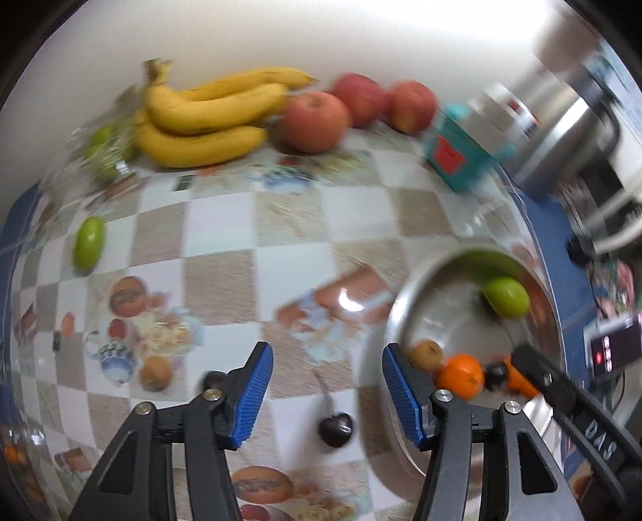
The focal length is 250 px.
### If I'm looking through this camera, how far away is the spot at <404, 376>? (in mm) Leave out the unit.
88

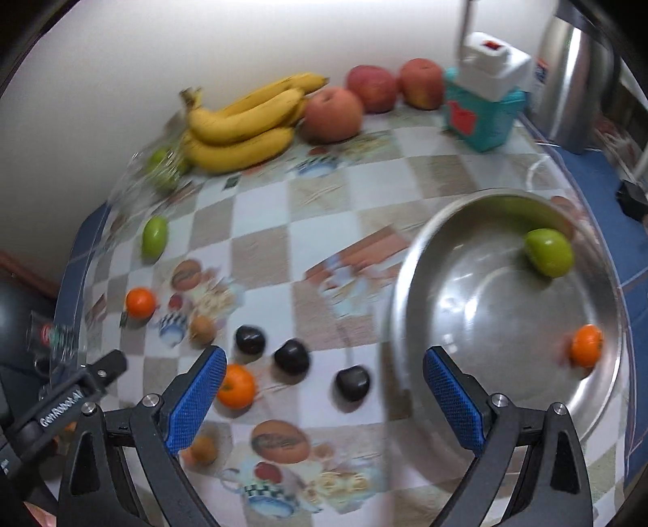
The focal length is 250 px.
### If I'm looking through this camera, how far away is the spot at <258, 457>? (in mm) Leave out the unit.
167

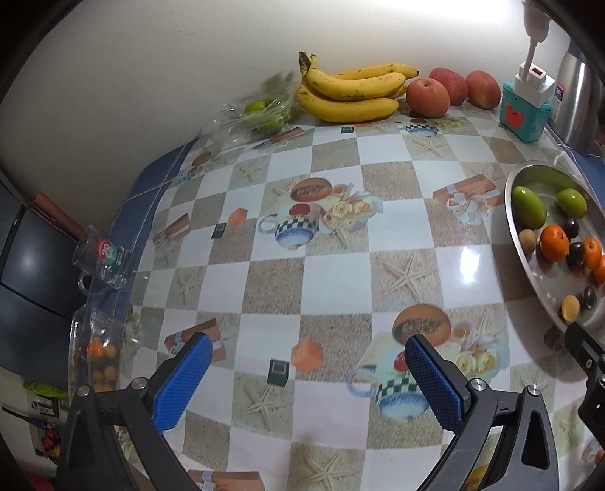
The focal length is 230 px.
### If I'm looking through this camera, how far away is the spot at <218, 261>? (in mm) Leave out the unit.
279

